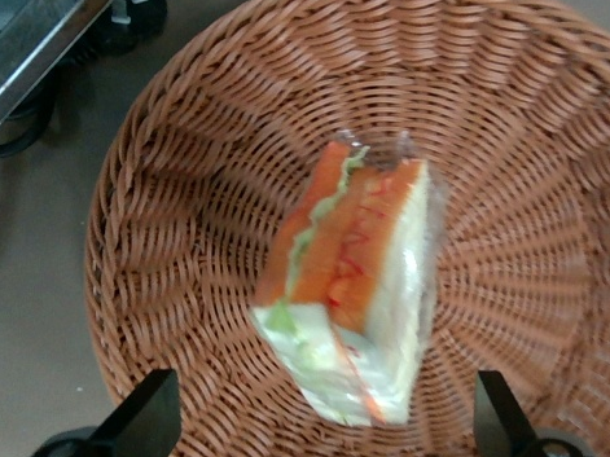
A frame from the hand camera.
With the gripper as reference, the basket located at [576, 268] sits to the right.
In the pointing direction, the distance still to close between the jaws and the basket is 10.9 centimeters.
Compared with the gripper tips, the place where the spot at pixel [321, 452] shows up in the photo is lower.
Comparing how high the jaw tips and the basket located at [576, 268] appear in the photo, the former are lower.
